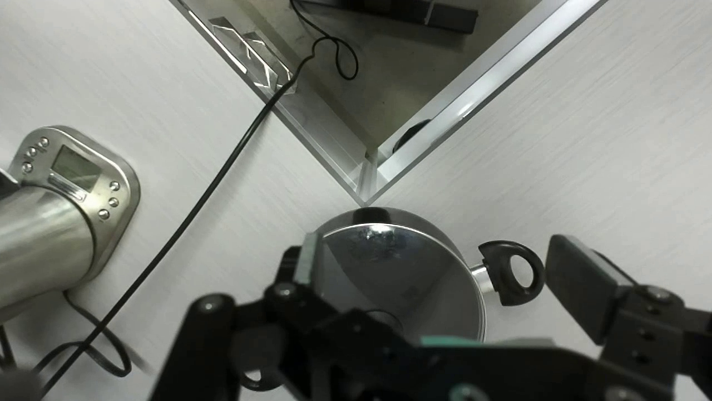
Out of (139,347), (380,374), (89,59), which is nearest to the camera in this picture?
(380,374)

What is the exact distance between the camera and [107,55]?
20.62 inches

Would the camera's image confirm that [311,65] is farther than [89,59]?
Yes

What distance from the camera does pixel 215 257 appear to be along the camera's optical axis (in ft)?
1.932

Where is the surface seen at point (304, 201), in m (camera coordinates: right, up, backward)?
(-0.072, 0.000, -0.554)

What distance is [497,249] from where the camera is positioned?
0.442 meters

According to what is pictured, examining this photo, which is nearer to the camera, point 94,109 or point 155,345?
point 94,109

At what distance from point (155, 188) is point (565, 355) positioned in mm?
580

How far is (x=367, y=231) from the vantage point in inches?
17.42

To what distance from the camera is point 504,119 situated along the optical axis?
51.8cm

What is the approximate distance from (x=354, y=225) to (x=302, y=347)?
344mm

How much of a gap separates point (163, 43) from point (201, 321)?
0.515 m

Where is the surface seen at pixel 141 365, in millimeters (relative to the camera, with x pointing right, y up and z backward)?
(-345, -261, -651)

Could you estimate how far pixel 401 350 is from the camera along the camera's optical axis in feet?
0.284

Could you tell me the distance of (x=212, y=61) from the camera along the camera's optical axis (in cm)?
51.5

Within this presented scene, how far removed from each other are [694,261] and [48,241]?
838mm

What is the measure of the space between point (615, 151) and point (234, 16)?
0.959 m

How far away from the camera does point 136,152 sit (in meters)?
0.556

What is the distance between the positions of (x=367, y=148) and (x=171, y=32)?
944 millimetres

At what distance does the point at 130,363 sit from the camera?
0.635 metres

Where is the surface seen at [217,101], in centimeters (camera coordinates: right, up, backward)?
(-18.0, 13.0, -52.7)

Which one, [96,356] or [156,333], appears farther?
[156,333]

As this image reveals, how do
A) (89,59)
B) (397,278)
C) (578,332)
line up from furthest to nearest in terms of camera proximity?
(578,332)
(89,59)
(397,278)
